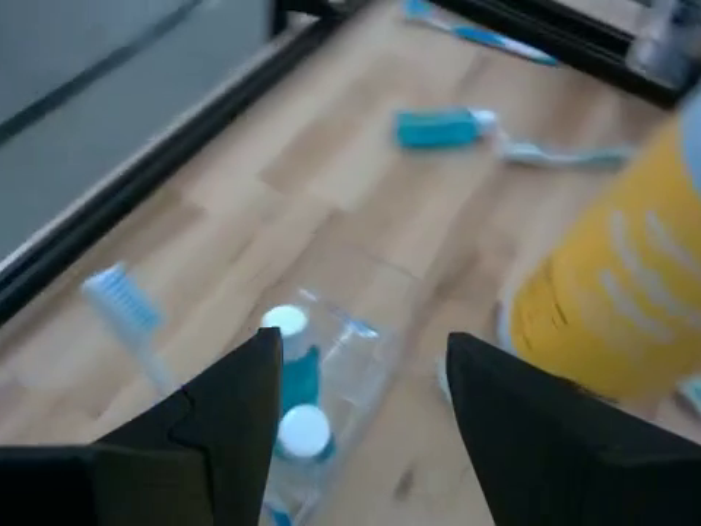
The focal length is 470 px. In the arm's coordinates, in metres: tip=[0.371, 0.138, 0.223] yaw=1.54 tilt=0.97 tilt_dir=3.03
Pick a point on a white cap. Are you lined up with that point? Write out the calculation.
White cap: pixel (304, 436)
Spot straight below the gripper: (299, 505)
Offset right in the image ≈ -0.005 m
Offset up in the image ≈ 0.014 m
Image right, in the arm's axes = (cos(yaw), sin(yaw)) = (cos(1.54), sin(1.54)) = (0.031, 1.000)
Image up, in the arm's axes = (-sin(yaw), cos(yaw)) = (-1.000, 0.031)
Move = offset right × image right + offset up × image up = -0.005 × (0.031, 1.000) + 0.014 × (-1.000, 0.031) = (-0.014, -0.005) m
Goal = tip + move = (0.371, 0.138) + (-0.014, -0.005) = (0.357, 0.133) m
Length of the move = √((-0.014)² + (-0.005)²) = 0.015 m
Lined up (within 0.02 m)? 0.015 < 0.02, so yes
